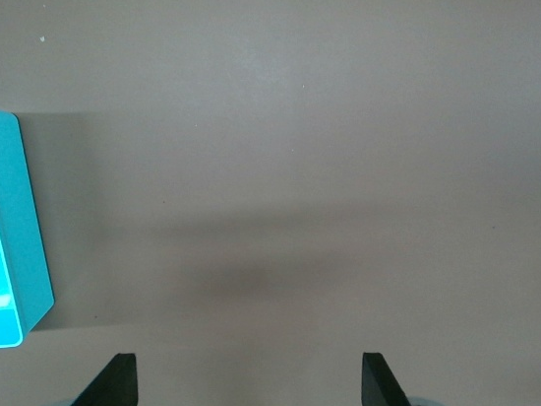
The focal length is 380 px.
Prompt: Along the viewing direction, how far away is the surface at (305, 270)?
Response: Close to 602 millimetres.

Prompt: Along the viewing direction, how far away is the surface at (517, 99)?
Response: Close to 556 millimetres.

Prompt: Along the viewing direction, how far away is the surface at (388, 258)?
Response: Close to 602 millimetres.

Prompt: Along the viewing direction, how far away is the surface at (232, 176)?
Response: Close to 569 millimetres.

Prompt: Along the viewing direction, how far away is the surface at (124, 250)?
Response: Close to 587 millimetres.

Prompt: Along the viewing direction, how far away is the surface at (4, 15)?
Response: Close to 517 millimetres.

